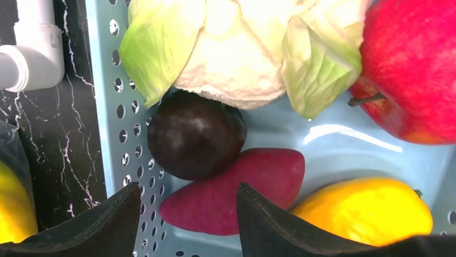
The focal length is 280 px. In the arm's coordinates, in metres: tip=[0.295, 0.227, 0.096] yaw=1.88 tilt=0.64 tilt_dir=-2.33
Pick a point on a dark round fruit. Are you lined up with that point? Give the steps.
Dark round fruit: at (195, 133)
Spot straight below the gripper: (202, 168)
Offset right in the image ≈ -0.003 m
Offset up in the image ≈ 0.023 m
Image right, in the arm's axes = (cos(yaw), sin(yaw)) = (cos(1.88), sin(1.88)) = (-0.304, 0.953)
Image up, in the arm's axes = (-sin(yaw), cos(yaw)) = (-0.953, -0.304)
Move = offset right * image right + offset up * image up = -0.003 * (-0.304, 0.953) + 0.023 * (-0.953, -0.304) = (-0.021, -0.010) m
Goal = tip + move = (0.295, 0.227) + (-0.021, -0.010) = (0.274, 0.217) m
Length of the move = sqrt((-0.021)^2 + (-0.010)^2) = 0.023 m
Lined up (within 0.02 m)? 0.023 >= 0.02, so no
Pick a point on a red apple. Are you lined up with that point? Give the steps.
Red apple: at (413, 66)
Spot straight below the gripper: (202, 168)
Offset right in the image ≈ 0.093 m
Offset up in the image ≈ 0.063 m
Image right, in the arm's axes = (cos(yaw), sin(yaw)) = (cos(1.88), sin(1.88)) = (-0.304, 0.953)
Image up, in the arm's axes = (-sin(yaw), cos(yaw)) = (-0.953, -0.304)
Move = offset right * image right + offset up * image up = 0.093 * (-0.304, 0.953) + 0.063 * (-0.953, -0.304) = (-0.088, 0.069) m
Goal = tip + move = (0.295, 0.227) + (-0.088, 0.069) = (0.207, 0.296) m
Length of the move = sqrt((-0.088)^2 + 0.069^2) = 0.112 m
Lined up (within 0.02 m)? 0.112 >= 0.02, so no
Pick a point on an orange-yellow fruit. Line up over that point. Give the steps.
Orange-yellow fruit: at (366, 209)
Spot straight below the gripper: (202, 168)
Offset right in the image ≈ 0.098 m
Offset up in the image ≈ -0.019 m
Image right, in the arm's axes = (cos(yaw), sin(yaw)) = (cos(1.88), sin(1.88)) = (-0.304, 0.953)
Image up, in the arm's axes = (-sin(yaw), cos(yaw)) = (-0.953, -0.304)
Move = offset right * image right + offset up * image up = 0.098 * (-0.304, 0.953) + (-0.019) * (-0.953, -0.304) = (-0.012, 0.099) m
Goal = tip + move = (0.295, 0.227) + (-0.012, 0.099) = (0.283, 0.326) m
Length of the move = sqrt((-0.012)^2 + 0.099^2) = 0.100 m
Lined up before the move (within 0.02 m)? 0.100 >= 0.02, so no
